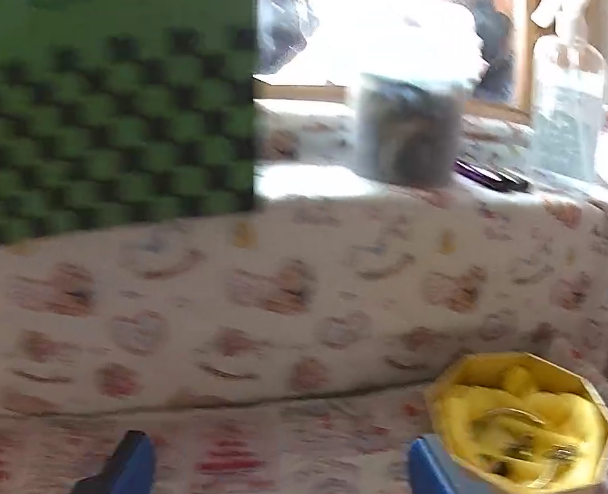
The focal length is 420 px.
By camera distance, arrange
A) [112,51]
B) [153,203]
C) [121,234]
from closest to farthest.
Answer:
[112,51] < [153,203] < [121,234]

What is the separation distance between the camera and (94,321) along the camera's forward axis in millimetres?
228

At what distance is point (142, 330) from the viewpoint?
0.239 metres

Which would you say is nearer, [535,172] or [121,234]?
[121,234]

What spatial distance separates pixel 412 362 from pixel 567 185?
22.0 cm

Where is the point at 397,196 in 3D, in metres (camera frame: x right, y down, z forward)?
(0.057, -0.032, 0.248)

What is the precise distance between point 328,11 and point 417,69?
0.227 m

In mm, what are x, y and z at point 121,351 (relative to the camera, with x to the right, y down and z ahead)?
(-116, 63, 240)

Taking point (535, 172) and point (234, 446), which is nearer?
point (234, 446)

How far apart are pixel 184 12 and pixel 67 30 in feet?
0.171

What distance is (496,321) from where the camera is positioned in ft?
0.990

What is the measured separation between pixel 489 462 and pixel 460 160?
0.235m

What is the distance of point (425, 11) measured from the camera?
15.83 inches

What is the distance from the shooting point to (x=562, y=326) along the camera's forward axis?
326mm

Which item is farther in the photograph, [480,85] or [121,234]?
[480,85]

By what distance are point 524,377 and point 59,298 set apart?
310 mm

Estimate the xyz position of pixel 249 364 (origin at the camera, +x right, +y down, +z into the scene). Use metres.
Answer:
(-0.036, 0.077, 0.266)

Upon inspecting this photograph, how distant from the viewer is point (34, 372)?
0.229 m

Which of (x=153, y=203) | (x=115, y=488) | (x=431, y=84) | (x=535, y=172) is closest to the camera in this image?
(x=115, y=488)

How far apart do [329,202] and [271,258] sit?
0.152ft

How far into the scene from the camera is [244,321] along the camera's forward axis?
25.2 cm

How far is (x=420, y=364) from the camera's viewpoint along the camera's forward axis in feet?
0.989

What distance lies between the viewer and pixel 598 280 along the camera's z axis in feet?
1.011
